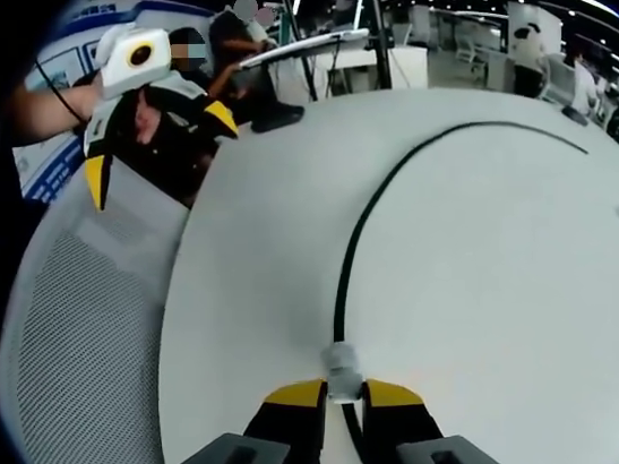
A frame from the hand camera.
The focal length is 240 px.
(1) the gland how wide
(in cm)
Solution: 1.6 cm
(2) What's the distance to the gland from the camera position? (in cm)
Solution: 10.9 cm
